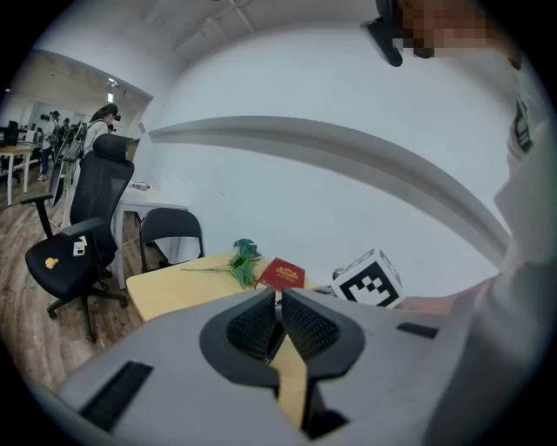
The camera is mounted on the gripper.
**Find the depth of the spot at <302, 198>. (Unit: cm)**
Close to 69.6 centimetres.

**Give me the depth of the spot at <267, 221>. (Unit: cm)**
Somewhere near 76.8 centimetres.

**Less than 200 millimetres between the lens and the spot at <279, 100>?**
No

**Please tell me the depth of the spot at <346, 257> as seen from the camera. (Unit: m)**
Roughly 0.618 metres.

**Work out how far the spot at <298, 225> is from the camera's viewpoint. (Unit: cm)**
Somewhere near 70.5 centimetres.

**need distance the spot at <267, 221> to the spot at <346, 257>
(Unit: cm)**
Roughly 47.7 centimetres in a straight line.

